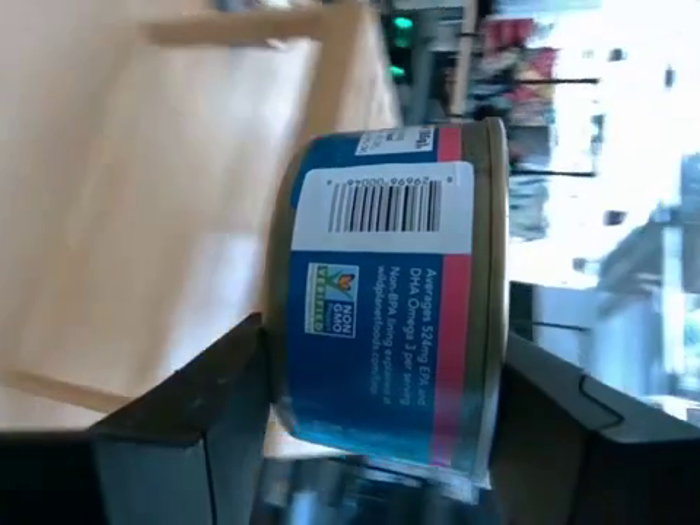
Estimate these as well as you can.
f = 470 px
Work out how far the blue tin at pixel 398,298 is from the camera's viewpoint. Roughly 8.4 centimeters.
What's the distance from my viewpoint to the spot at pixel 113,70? Roughly 29.8 centimeters.
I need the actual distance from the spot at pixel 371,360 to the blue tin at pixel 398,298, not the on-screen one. Roughly 1.3 centimeters.
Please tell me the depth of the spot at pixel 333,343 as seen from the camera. Roughly 8.7 centimeters.
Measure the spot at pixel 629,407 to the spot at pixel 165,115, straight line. Roughly 36.4 centimeters.
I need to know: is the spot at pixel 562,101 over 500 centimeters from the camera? No.
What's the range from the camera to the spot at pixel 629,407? Roughly 6.7 centimeters.
